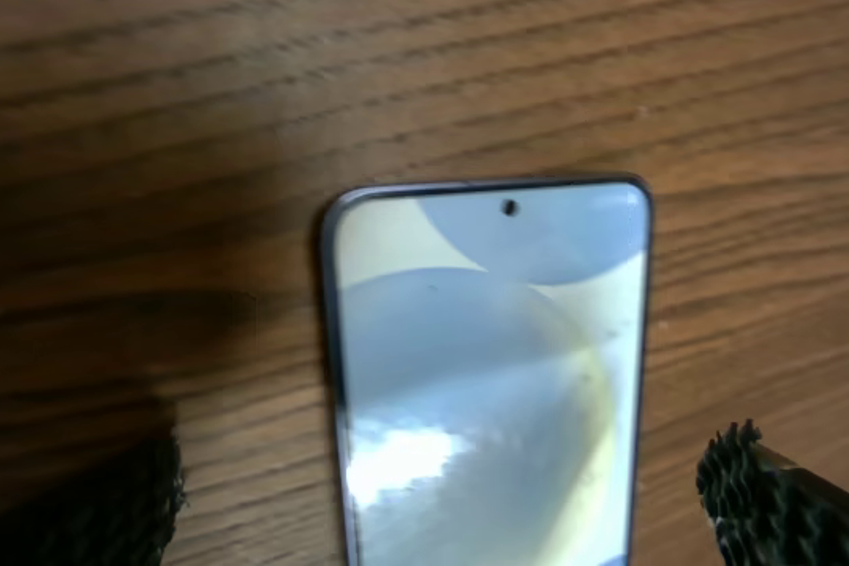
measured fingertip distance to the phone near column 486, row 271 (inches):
1.6
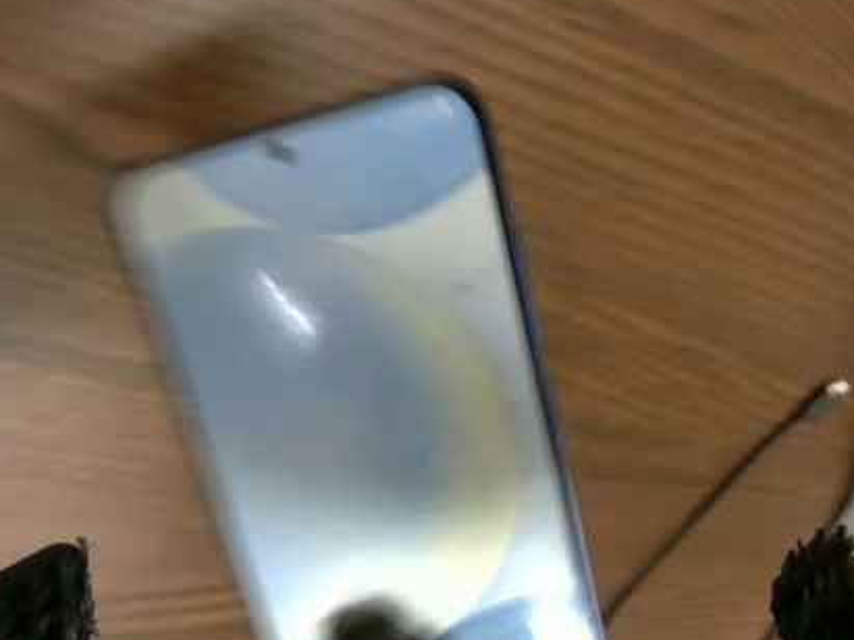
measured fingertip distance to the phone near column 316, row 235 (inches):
2.6
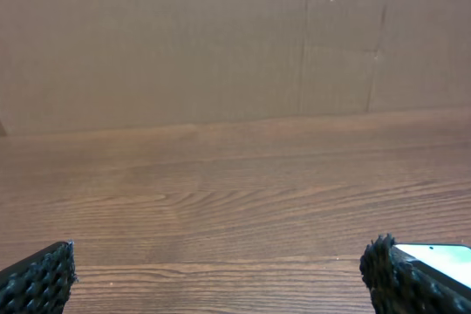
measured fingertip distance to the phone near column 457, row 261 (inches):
11.7
